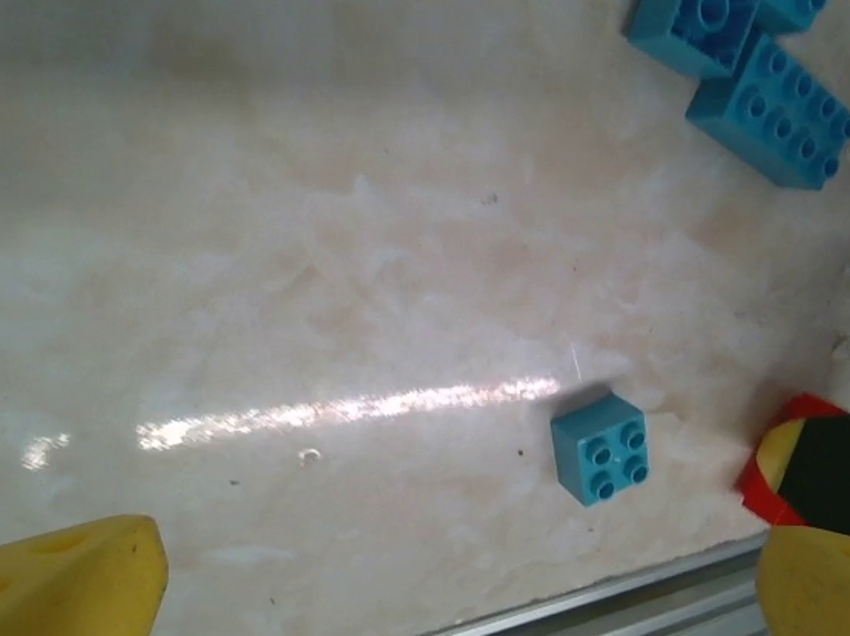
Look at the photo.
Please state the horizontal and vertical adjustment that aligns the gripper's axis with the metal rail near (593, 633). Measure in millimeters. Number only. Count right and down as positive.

(65, 192)

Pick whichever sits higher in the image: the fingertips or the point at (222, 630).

the fingertips

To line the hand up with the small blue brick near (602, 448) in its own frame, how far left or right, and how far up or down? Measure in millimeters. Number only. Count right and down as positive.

(52, 67)

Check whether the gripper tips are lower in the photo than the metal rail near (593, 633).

no

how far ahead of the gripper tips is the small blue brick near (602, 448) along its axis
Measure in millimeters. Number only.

115

